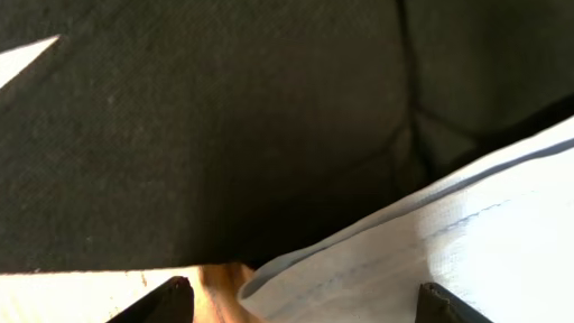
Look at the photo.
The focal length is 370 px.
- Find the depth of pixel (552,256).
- Roughly 3.4 inches.
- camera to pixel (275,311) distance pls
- Roughly 3.8 inches.
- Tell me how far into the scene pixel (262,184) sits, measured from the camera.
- Roughly 3.2 inches.
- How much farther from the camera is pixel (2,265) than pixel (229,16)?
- Roughly 0.8 inches.
